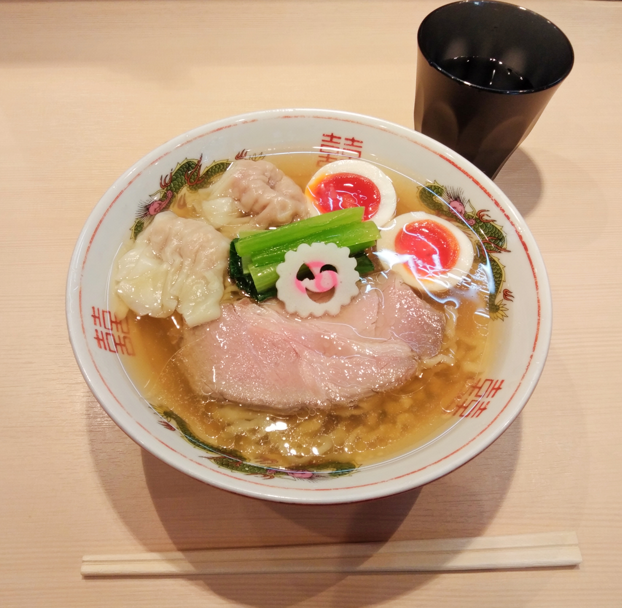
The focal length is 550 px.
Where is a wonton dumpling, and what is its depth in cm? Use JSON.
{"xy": [174, 269], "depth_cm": 24.4}
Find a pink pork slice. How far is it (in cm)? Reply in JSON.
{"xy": [313, 350], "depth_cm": 23.4}
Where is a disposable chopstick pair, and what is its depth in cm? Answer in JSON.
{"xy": [353, 558], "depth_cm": 20.2}
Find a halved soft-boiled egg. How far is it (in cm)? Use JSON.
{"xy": [425, 251], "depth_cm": 26.4}
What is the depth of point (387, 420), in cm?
22.6
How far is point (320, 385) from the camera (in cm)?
22.6
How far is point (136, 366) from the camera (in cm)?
22.1
